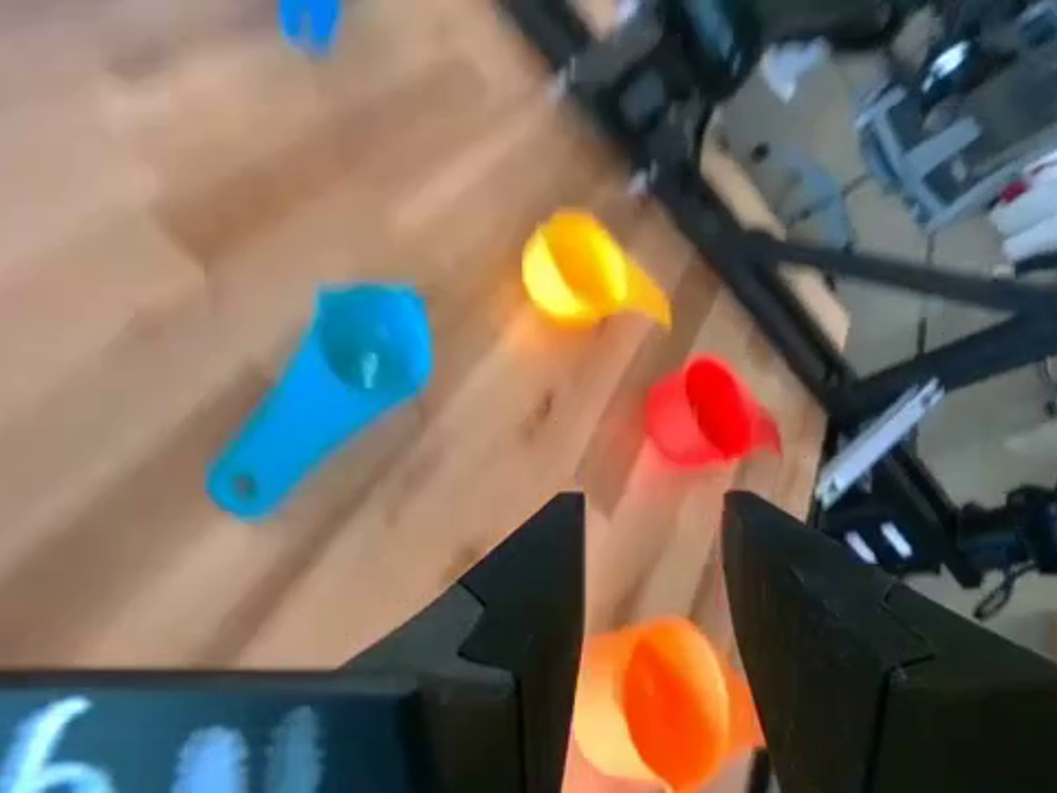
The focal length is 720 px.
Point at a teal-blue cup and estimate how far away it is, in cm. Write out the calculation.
Position in the image: (318, 397)
Edges: (258, 517), (406, 287)
Span in the image = √((406 - 258)² + (517 - 287)²) = 274 px
Real span ≈ 13.6 cm
Distance from the camera = focal length × real span / span in the image = 720 × 13.6 / 274 = 35.7 cm
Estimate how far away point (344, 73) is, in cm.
44.9
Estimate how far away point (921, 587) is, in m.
0.835
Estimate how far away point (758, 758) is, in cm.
48.9
